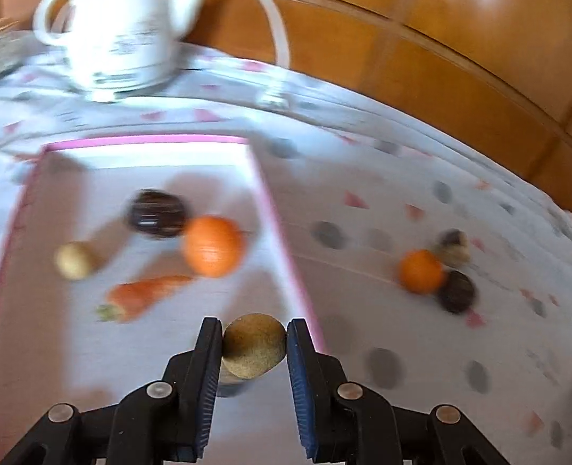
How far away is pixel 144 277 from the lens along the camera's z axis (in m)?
0.20

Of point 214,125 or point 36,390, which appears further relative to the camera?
point 214,125

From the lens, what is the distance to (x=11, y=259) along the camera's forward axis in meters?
0.16

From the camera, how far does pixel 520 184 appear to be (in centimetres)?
50.6

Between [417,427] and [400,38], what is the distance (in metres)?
0.50

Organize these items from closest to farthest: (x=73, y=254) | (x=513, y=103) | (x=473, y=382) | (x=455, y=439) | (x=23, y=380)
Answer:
(x=455, y=439)
(x=23, y=380)
(x=73, y=254)
(x=473, y=382)
(x=513, y=103)

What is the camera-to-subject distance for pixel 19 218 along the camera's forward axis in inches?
6.79

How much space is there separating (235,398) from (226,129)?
0.26 m

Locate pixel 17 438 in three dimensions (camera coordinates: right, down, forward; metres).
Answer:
(-0.141, 0.111, 0.103)

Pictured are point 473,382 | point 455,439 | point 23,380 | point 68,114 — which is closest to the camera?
point 455,439

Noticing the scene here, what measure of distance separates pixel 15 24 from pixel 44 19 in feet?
0.48

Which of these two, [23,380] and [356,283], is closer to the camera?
[23,380]

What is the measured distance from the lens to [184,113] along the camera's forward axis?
1.060 ft

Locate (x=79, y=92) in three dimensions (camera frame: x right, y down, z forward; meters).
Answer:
(-0.263, -0.186, 0.334)

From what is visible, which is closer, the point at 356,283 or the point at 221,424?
the point at 221,424

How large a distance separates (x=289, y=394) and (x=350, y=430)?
0.12 m

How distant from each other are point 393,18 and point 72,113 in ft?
1.46

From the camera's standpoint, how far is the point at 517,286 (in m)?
0.33

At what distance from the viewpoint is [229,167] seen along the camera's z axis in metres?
0.29

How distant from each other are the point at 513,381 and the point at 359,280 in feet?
0.62

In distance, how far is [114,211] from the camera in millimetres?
226

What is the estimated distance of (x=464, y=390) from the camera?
0.691 ft

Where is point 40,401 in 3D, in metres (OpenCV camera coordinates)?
(-0.132, 0.093, 0.124)
